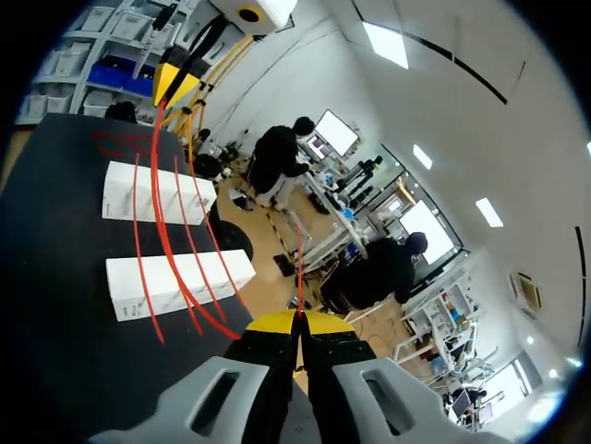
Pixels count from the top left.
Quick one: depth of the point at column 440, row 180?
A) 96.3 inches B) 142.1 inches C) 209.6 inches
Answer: B
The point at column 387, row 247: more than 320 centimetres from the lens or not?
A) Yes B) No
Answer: B
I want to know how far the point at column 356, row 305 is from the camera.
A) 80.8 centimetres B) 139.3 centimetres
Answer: B
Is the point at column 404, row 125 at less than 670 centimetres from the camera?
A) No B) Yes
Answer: B
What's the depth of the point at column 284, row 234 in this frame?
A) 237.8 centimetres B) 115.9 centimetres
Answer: A
